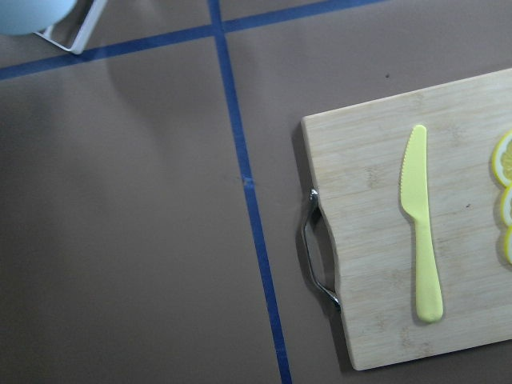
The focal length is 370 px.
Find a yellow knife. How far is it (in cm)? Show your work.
Location: (413, 180)
Edge pixels: (410, 134), (428, 321)
Size in pixels = √((428 − 410)² + (321 − 134)²) = 188 px
Real size ≈ 16.5 cm
Depth = focal length × real size / size in pixels = 370 × 16.5 / 188 = 32.5 cm
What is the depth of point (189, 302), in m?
0.343
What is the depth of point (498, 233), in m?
0.321
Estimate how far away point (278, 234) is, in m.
0.336
